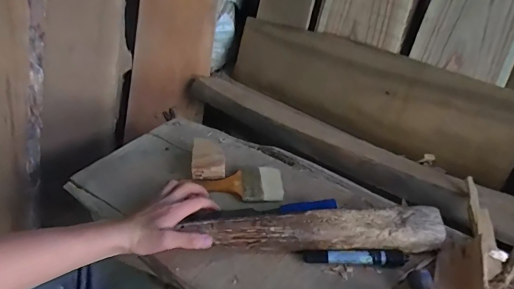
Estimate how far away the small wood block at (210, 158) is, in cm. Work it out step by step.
Edge pixels: (208, 139), (208, 179)
Actual span parallel to the image plane ≈ 6.9 cm
Span in the image = 179 − 139 = 40 px
Focal length ≈ 390 px
Depth = focal length × actual span / span in the image = 390 × 6.9 / 40 = 67.3 cm
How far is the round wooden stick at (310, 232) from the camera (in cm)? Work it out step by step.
Edge pixels: (175, 229), (444, 229)
Actual span parallel to the image plane ≈ 37.0 cm
Span in the image = 444 − 175 = 269 px
Depth = focal length × actual span / span in the image = 390 × 37.0 / 269 = 53.6 cm
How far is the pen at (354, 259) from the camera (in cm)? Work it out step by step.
Edge pixels: (303, 258), (407, 258)
Actual span parallel to the image plane ≈ 14.0 cm
Span in the image = 407 − 303 = 104 px
Depth = focal length × actual span / span in the image = 390 × 14.0 / 104 = 52.5 cm
